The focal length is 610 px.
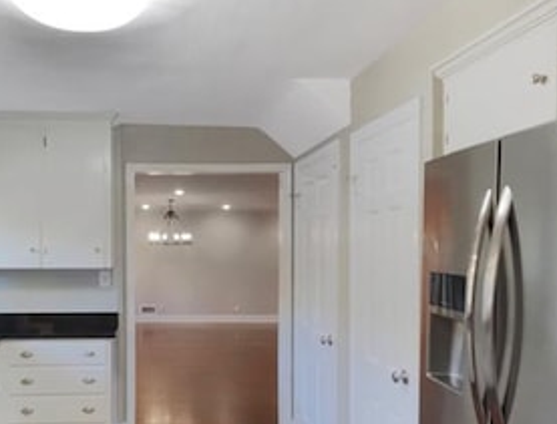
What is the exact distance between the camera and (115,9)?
6.94 feet

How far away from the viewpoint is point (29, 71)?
311cm

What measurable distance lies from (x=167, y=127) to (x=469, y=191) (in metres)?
3.04

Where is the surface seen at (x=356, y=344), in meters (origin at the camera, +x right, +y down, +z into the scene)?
(0.41, 0.73, 3.36)

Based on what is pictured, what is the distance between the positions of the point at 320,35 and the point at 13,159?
2.28 m

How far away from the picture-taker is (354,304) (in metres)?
3.40

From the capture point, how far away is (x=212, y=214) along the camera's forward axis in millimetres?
12656

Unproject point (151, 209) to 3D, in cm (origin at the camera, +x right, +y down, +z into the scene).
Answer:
(-257, -2, 1203)

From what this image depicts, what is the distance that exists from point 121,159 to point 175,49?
1.75 m

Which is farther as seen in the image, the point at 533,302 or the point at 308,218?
the point at 308,218

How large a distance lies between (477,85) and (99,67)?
5.82 ft

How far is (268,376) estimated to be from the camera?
705 centimetres

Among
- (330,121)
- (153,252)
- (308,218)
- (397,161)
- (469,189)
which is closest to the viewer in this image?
(469,189)

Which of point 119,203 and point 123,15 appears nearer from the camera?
point 123,15

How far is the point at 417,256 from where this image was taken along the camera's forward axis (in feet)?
8.92

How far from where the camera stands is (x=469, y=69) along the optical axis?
2.45 metres

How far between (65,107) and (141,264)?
887 centimetres

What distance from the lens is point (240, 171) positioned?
15.7 feet

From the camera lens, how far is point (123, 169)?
448cm

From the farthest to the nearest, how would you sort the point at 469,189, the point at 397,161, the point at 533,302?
the point at 397,161 → the point at 469,189 → the point at 533,302

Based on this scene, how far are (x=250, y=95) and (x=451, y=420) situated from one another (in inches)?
95.0

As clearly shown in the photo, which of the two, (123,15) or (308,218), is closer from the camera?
(123,15)

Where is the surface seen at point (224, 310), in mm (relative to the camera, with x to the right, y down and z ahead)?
(-1176, 2079, 12562)
